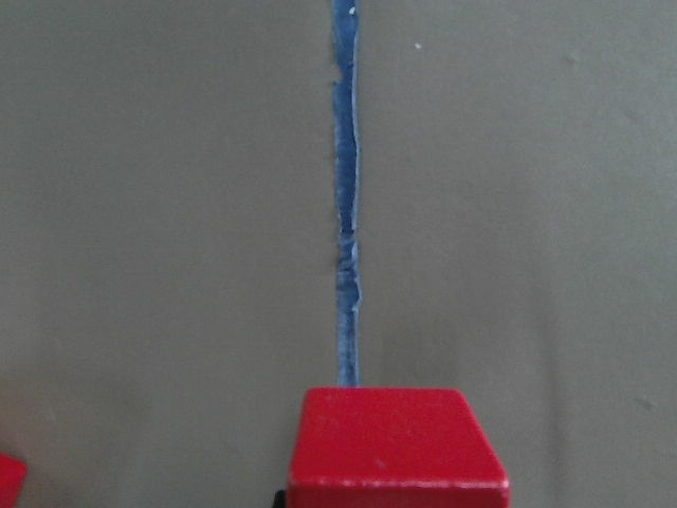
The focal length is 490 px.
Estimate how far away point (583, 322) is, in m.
0.182
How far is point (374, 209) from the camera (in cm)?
18.2
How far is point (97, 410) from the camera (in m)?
0.188
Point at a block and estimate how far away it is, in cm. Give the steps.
Position in the image: (374, 447)
Opposite edges: (295, 447), (490, 447)
Size in pixels = 490 − 295 = 195 px
Actual size ≈ 4.6 cm
Depth = focal length × actual size ÷ size in pixels = 490 × 4.6 ÷ 195 = 11.6 cm
